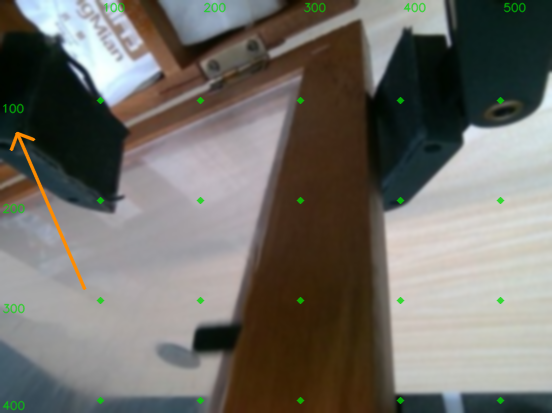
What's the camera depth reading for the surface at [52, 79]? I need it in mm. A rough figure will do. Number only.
71
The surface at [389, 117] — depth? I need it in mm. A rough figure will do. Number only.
76
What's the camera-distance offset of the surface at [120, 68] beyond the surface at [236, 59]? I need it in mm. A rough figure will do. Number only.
26
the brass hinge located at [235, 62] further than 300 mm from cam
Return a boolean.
false
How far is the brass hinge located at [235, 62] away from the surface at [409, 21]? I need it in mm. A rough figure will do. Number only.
77
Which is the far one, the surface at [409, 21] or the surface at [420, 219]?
surface at [420, 219]
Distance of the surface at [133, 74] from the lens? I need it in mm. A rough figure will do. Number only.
150
